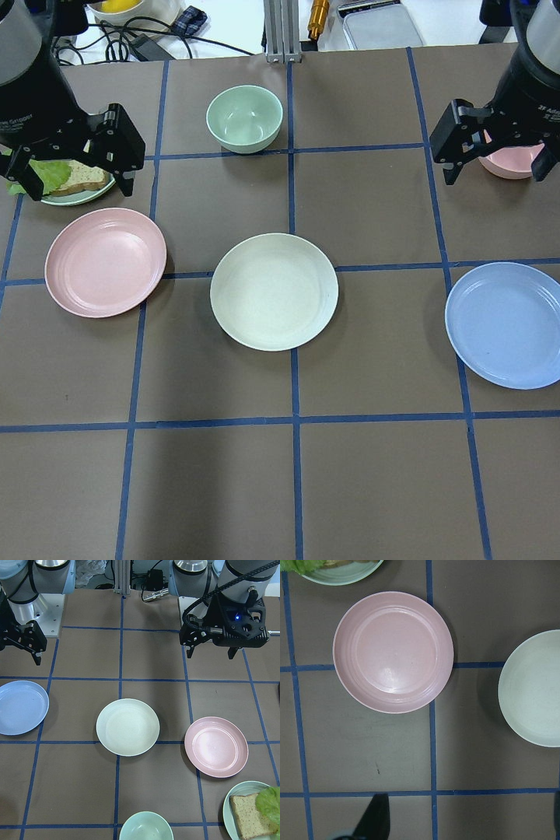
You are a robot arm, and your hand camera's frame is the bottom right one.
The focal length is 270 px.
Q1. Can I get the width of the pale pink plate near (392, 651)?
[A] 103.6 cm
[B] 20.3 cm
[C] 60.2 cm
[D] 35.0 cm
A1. [B] 20.3 cm

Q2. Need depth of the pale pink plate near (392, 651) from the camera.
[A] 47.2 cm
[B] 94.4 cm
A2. [A] 47.2 cm

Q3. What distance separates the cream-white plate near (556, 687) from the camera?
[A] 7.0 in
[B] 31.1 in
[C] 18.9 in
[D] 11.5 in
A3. [C] 18.9 in

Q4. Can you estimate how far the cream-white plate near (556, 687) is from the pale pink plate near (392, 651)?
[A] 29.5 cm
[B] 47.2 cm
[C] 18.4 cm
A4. [A] 29.5 cm

